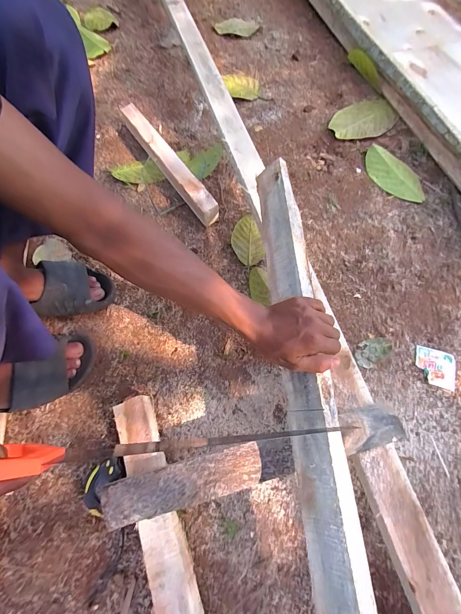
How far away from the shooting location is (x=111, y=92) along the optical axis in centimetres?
87.6

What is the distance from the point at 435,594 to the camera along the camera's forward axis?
1.282 feet

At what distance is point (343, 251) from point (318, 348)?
37.2 centimetres

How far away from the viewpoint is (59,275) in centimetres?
54.9

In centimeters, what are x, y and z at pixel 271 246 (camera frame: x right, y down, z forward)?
(6.7, -10.2, 49.3)

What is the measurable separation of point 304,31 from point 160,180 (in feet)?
2.756

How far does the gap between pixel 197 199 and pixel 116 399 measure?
17.88 inches

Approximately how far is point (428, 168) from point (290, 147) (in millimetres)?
372

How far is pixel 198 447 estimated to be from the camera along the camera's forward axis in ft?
1.629

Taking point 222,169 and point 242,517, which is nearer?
point 242,517

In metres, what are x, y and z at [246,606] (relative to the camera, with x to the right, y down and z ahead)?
(0.021, 0.428, 0.409)

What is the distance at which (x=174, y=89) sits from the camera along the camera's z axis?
2.965 ft

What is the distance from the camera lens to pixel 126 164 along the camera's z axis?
75.3cm

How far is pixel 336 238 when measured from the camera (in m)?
0.694

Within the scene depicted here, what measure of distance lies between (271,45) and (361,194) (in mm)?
702

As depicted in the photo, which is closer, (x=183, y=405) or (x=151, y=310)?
(x=183, y=405)

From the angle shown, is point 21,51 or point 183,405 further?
point 183,405

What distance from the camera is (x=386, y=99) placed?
0.885 metres

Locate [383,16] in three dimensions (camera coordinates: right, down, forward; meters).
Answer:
(0.523, -1.002, 1.036)

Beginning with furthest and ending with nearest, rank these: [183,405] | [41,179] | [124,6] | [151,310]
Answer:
[124,6] → [151,310] → [183,405] → [41,179]

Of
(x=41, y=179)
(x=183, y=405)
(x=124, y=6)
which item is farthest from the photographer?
(x=124, y=6)

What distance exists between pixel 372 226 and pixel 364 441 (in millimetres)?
502

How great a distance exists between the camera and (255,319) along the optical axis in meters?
0.407
